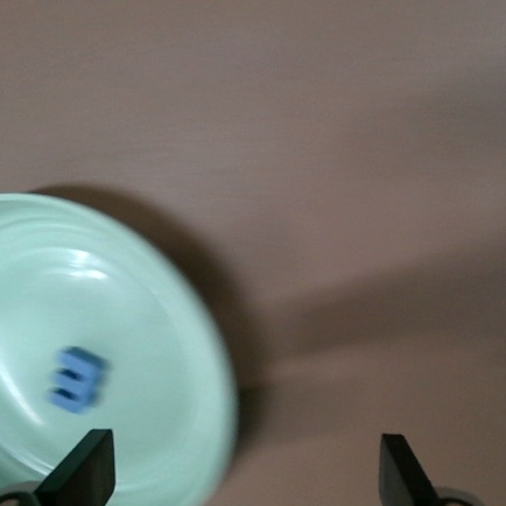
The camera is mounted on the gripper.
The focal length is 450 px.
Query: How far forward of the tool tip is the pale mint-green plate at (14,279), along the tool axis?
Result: 8.6 centimetres along the approach axis.
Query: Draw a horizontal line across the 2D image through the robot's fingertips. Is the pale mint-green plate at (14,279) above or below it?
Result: In the 2D image, the pale mint-green plate at (14,279) is above the robot's fingertips.
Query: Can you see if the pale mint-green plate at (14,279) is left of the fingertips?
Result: yes
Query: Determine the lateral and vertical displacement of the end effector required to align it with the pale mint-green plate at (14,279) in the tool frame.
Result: It's 13.3 centimetres to the left and 5.8 centimetres up.
